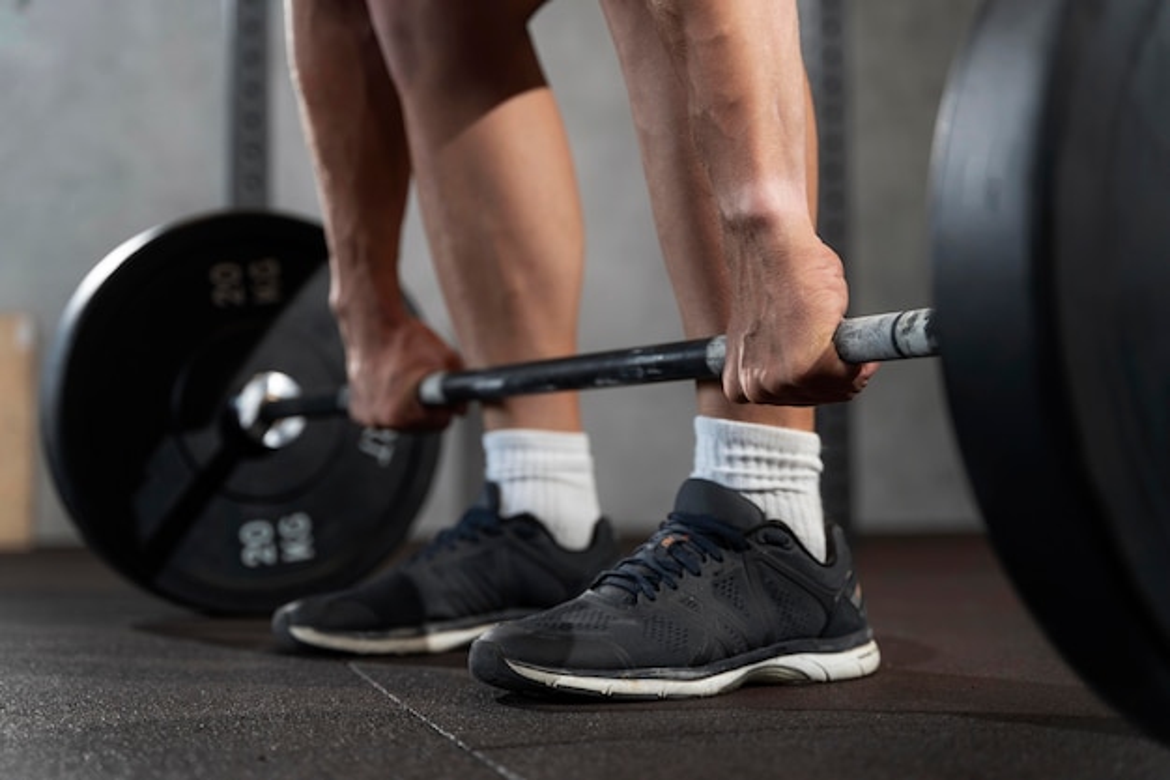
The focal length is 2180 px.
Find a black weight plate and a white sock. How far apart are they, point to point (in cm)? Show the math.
Black weight plate: pixel (187, 436), depth ~ 225.3 cm
White sock: pixel (767, 472), depth ~ 161.1 cm
Difference across the image ~ 54.6 cm
Depth difference = 225.3 - 161.1 = 64.2 cm
Total distance = sqrt(difference across the image**2 + depth difference**2) = sqrt(54.6**2 + 64.2**2) = 84.3 cm
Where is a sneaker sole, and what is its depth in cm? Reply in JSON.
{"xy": [675, 687], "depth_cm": 152.7}
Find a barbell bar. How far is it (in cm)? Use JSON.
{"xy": [585, 371], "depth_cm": 169.1}
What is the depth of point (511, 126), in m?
1.873
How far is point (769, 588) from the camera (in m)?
1.594
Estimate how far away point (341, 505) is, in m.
2.265
